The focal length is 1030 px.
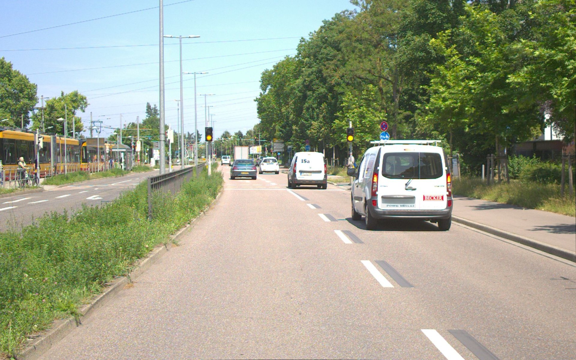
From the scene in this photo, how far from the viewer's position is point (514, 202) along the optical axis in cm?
2934

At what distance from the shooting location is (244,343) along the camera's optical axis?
27.6ft

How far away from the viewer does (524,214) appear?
24297mm

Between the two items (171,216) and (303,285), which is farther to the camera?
(171,216)

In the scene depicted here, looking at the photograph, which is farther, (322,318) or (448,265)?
(448,265)

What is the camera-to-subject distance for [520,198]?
2859cm

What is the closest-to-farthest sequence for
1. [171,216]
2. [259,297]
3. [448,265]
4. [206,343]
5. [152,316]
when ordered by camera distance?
1. [206,343]
2. [152,316]
3. [259,297]
4. [448,265]
5. [171,216]

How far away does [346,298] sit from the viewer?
11.1 m

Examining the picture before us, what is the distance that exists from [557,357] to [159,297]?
4629 millimetres

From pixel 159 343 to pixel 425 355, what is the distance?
2134 millimetres

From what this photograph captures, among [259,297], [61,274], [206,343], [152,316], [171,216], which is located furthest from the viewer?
[171,216]

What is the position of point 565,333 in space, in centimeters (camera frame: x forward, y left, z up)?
(913, -248, -139)

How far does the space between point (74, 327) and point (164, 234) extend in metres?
7.91

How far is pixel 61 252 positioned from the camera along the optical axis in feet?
39.7

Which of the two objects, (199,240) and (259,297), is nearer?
(259,297)

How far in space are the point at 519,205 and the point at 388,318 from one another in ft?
62.2

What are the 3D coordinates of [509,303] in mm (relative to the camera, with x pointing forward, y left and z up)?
(11024, -2395, -1350)

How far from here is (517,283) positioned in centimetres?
1269

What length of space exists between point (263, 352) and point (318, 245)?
9537 millimetres

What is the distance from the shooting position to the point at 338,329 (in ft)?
30.0

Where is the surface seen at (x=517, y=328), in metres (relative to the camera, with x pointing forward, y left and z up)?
(9.33, -2.11, -1.37)

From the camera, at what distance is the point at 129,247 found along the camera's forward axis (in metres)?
13.5

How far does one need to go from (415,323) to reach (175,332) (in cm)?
224
